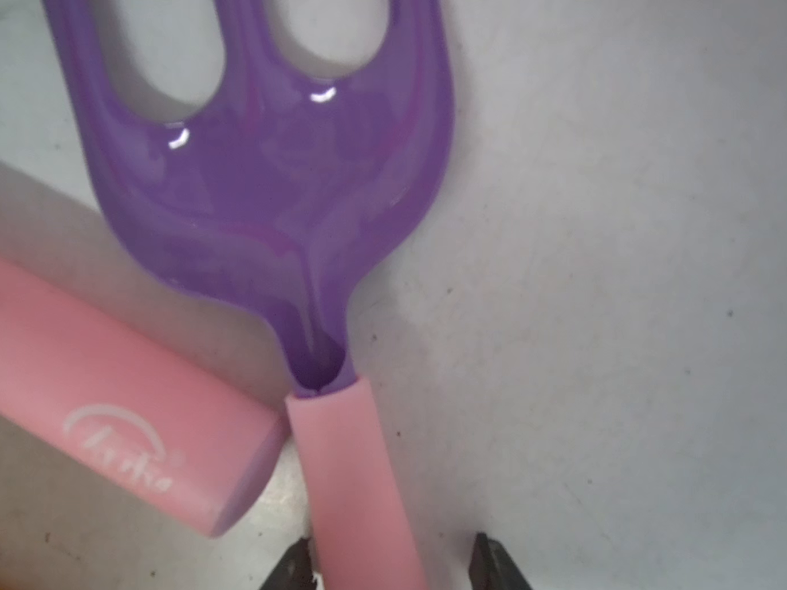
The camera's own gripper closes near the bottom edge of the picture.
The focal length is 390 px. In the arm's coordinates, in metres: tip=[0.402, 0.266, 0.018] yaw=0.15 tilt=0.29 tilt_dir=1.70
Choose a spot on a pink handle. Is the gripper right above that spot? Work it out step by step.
Pink handle: pixel (360, 506)
Going straight down, the gripper lands at: (400, 563)
Gap right in the picture: about -0.007 m
Gap up in the picture: about 0.024 m
Picture right, in the arm's axes = (cos(yaw), sin(yaw)) = (cos(0.15), sin(0.15)) = (0.989, 0.149)
Picture up, in the arm's axes = (-sin(yaw), cos(yaw)) = (-0.149, 0.989)
Move = gap right * picture right + gap up * picture up = -0.007 * (0.989, 0.149) + 0.024 * (-0.149, 0.989) = (-0.010, 0.023) m
Target = tip + move = (0.402, 0.266) + (-0.010, 0.023) = (0.392, 0.289) m
Distance to move = sqrt((-0.010)^2 + 0.023^2) = 0.025 m
Lined up (within 0.02 m)? 0.025 >= 0.02, so no
